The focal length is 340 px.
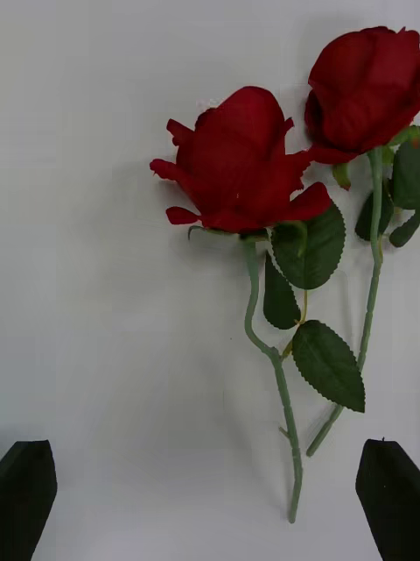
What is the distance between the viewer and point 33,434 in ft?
0.676

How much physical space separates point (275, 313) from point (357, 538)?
24.6 centimetres

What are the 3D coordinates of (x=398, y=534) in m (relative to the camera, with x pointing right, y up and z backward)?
(0.046, -0.061, -0.081)

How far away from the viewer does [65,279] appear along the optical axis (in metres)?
0.202

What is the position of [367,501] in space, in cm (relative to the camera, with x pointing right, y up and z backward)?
(4.5, -6.2, -9.6)

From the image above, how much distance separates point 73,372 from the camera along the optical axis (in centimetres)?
21.0

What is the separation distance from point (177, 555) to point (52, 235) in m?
0.241

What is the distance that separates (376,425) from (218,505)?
5.94 inches

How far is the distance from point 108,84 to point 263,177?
0.371ft

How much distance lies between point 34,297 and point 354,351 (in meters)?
0.238

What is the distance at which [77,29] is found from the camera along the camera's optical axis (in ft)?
0.621

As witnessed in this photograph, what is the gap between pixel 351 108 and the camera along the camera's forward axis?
0.190m

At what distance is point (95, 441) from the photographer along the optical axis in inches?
8.60

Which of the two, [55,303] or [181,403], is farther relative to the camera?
[181,403]

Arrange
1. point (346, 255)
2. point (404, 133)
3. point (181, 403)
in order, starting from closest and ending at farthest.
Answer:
point (404, 133)
point (181, 403)
point (346, 255)

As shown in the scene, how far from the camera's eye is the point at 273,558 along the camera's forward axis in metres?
0.276

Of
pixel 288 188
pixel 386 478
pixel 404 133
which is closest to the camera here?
pixel 386 478

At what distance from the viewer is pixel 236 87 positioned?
0.222 m

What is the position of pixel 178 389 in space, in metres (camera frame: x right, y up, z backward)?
(-0.020, -0.074, -0.233)

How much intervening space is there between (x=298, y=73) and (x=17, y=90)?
0.179 m

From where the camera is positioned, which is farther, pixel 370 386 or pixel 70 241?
pixel 370 386

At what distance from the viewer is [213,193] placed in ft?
0.540

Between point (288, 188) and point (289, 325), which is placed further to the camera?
point (289, 325)
